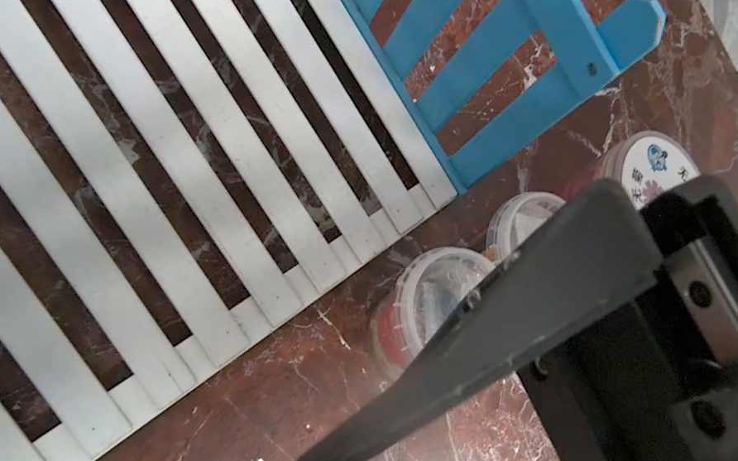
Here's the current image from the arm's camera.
(1) whether the spot at pixel (332, 407) is farther from the viewer than the spot at pixel (575, 165)
Solution: no
(2) whether the spot at pixel (51, 323) is farther from the viewer than the spot at pixel (244, 73)
Solution: no
(3) whether the spot at pixel (90, 189) is farther from the viewer than the spot at pixel (723, 417)
Solution: yes
(4) How far does the camera sit from the spot at pixel (87, 223)? Report lengths in millimetres. Tell me briefly.
Solution: 278 millimeters from the camera.
